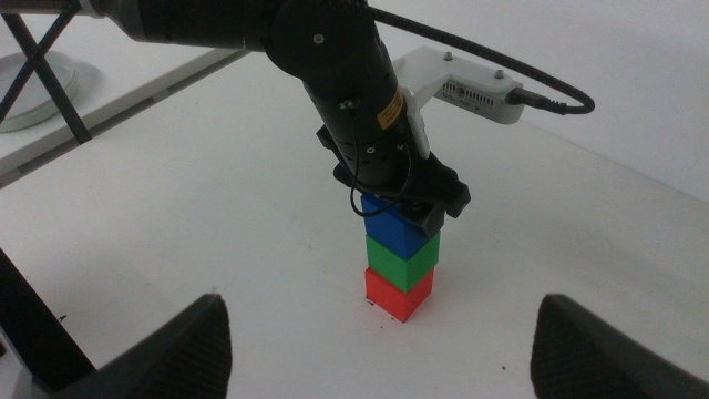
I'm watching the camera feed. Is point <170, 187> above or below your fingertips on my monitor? above
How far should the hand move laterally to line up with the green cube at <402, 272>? right by 3.5 centimeters
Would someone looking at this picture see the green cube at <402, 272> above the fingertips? yes
